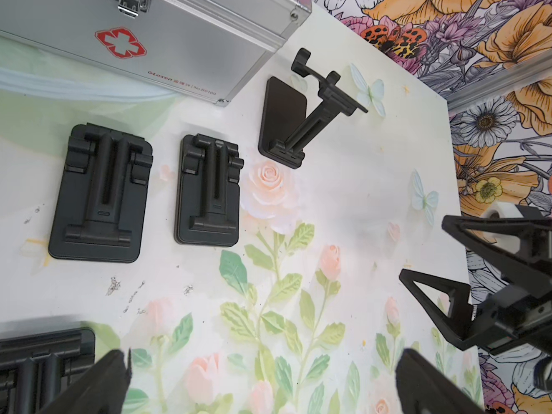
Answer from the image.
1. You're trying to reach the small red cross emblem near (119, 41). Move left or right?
left
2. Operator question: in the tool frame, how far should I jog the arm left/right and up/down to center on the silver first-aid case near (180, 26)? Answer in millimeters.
71 millimeters left / 108 millimeters up
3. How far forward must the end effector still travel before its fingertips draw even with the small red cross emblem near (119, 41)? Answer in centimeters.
22.1 centimeters
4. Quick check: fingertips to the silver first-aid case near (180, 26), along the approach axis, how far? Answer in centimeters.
21.2 centimeters
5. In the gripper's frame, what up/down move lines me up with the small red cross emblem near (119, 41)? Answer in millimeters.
99 millimeters up
